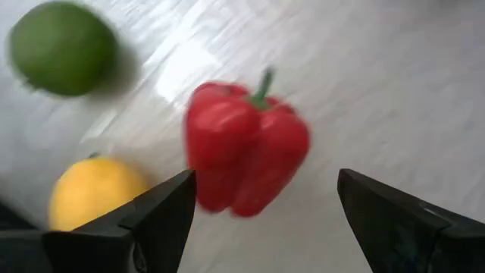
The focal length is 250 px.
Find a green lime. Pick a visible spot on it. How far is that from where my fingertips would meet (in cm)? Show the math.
Where the fingertips would meet: pixel (267, 182), depth ≈ 11.0 cm
Green lime: pixel (63, 41), depth ≈ 11.7 cm
Forward = object depth − fingertip depth = 11.7 − 11.0 = 0.7 cm
Right of the fingertips ≈ -9.8 cm
Down from the fingertips ≈ -6.6 cm
Total distance = √(forward² + right² + down²) = √(0.7² + (-9.8)² + (-6.6)²) = 11.8 cm
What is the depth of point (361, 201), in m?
0.09
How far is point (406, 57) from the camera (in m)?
0.19
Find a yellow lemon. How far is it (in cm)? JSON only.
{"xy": [100, 184], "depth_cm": 12.3}
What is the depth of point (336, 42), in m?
0.18
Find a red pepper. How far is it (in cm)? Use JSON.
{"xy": [248, 133], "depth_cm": 10.3}
